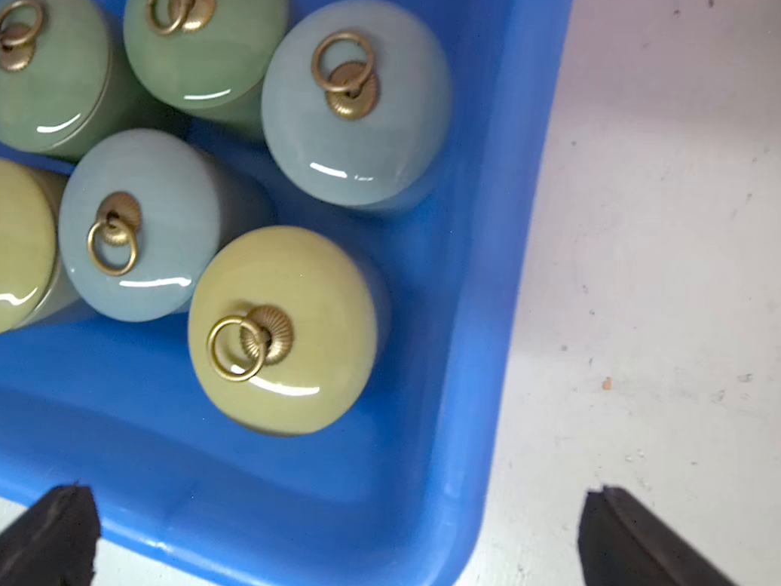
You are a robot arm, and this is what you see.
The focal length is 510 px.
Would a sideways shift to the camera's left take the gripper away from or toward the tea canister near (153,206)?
toward
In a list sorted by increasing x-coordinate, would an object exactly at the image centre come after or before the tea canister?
after
